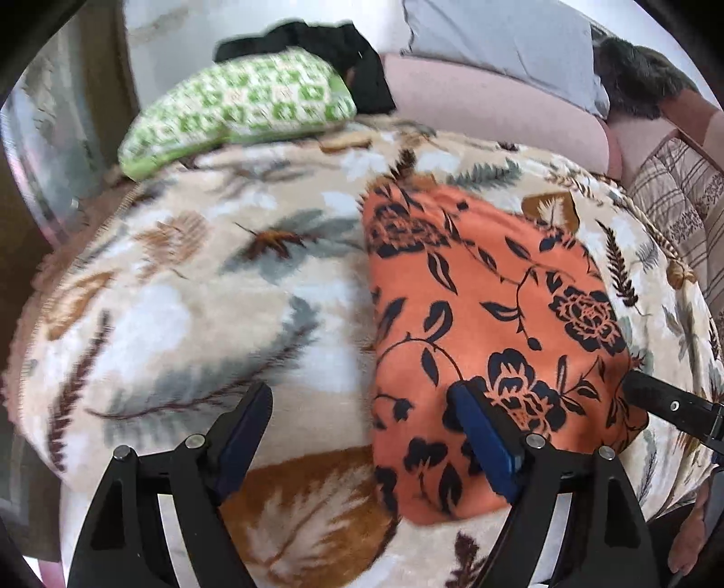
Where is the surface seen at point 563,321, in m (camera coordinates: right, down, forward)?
(0.150, 0.007, 0.166)

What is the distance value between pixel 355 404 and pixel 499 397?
9.5cm

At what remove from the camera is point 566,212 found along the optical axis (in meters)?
0.368

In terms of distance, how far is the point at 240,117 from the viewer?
0.379 m

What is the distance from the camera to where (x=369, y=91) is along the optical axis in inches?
18.01

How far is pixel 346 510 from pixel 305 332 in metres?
0.136

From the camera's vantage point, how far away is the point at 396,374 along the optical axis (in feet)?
0.464

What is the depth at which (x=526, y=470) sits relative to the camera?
62mm

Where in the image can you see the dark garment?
(335, 50)

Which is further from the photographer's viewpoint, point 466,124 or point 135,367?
point 466,124

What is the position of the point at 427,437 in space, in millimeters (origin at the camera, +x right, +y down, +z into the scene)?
(31, 59, 118)

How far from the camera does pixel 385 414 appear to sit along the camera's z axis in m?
0.140

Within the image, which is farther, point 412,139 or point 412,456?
point 412,139

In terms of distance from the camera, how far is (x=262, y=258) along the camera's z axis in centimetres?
26.7

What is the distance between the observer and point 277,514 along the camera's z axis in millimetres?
136

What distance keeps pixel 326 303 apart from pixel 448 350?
0.412ft

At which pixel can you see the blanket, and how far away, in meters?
[190,299], 0.224 meters

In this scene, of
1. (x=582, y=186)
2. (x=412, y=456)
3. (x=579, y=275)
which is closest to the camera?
(x=412, y=456)

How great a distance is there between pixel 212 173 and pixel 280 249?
27.2 centimetres
